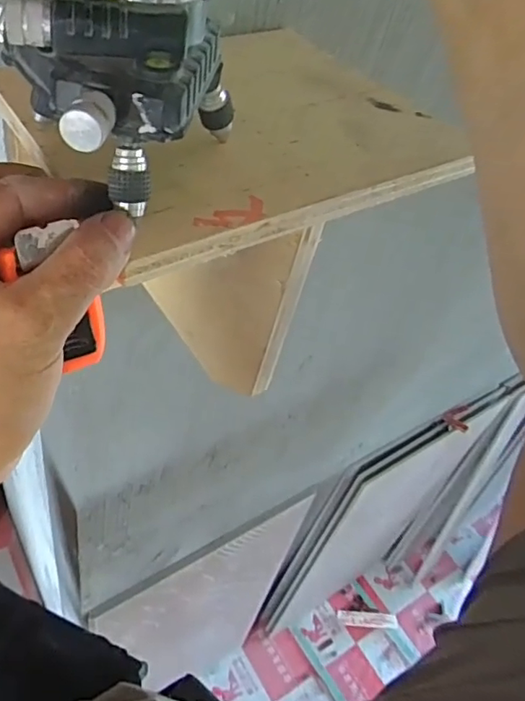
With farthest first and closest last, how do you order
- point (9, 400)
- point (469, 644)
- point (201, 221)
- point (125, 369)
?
1. point (125, 369)
2. point (469, 644)
3. point (201, 221)
4. point (9, 400)

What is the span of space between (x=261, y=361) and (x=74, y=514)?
55.6 cm

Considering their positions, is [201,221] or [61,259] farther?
[201,221]

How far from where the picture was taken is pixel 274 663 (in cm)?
223.8

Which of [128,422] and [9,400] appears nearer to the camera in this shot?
[9,400]

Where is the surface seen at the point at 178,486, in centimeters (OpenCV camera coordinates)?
(-14.1, 21.4, 89.9)

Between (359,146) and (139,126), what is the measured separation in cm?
15.5

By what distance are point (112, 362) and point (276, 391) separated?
13.43 inches

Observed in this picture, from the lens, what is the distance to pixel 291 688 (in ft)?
7.274

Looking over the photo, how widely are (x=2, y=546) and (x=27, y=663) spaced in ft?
5.612

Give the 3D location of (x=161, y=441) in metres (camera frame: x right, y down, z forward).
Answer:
(-0.145, 0.124, 0.771)

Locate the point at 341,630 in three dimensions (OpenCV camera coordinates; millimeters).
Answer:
(279, 1084, 2391)

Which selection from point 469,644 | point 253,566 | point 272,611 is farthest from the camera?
point 272,611

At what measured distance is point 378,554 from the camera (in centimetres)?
252.7

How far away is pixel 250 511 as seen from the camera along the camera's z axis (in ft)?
4.054

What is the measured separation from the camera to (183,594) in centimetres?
133.6

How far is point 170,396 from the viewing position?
702mm

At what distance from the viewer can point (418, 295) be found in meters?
0.920

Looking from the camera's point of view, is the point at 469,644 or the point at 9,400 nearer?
the point at 9,400

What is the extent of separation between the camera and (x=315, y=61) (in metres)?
0.364

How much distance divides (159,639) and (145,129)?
1481mm

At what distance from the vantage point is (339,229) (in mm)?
748

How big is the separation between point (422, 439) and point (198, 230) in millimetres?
1488
